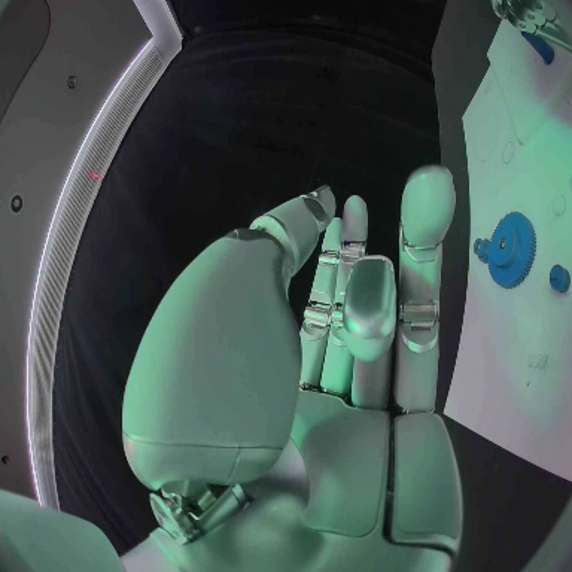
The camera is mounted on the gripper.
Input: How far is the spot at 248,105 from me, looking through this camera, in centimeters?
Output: 67.0
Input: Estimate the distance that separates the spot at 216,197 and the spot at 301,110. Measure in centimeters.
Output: 40.3
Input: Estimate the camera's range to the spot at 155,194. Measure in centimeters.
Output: 69.5
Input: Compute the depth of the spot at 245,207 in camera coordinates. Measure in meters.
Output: 0.615
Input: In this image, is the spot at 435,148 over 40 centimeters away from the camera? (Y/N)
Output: Y.
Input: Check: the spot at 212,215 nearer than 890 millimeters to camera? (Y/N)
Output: Y.
